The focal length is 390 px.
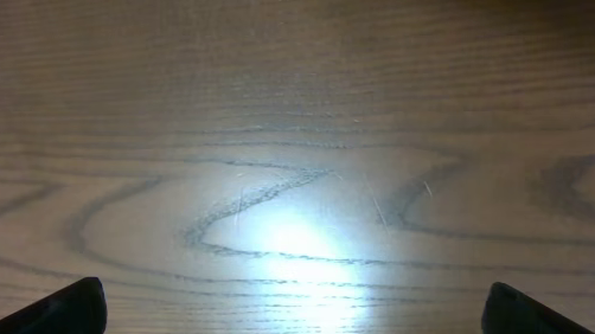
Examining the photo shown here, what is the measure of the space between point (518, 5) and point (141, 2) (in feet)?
0.720

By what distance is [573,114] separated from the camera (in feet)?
0.722

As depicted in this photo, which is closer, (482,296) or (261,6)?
(261,6)

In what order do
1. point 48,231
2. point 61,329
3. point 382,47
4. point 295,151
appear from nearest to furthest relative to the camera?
point 61,329, point 382,47, point 295,151, point 48,231

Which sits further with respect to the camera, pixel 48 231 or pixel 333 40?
pixel 48 231

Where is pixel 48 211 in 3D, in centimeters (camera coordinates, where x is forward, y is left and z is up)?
(28.3, 18.6, -3.3)

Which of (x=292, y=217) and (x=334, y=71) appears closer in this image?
(x=334, y=71)

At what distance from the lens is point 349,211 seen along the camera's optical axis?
0.252 metres

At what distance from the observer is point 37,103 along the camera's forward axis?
26.3 centimetres

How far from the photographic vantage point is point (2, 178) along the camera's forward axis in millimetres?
281

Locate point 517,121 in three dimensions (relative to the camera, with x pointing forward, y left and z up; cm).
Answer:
(22.5, -12.8, 2.7)

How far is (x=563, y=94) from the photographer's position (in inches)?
8.59

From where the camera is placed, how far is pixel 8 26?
252 mm

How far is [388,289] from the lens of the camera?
262 mm

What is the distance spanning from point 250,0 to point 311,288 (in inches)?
7.57

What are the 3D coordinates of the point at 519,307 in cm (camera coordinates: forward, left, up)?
(8.2, -4.7, -3.0)

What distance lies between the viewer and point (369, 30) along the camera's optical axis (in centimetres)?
22.4

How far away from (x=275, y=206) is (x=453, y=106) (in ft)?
0.418

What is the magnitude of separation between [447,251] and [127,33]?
0.248m

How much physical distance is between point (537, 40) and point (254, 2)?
162 millimetres

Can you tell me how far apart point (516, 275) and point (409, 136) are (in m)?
0.115

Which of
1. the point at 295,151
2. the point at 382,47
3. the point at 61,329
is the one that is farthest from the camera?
the point at 295,151

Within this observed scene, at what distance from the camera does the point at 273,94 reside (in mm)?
240
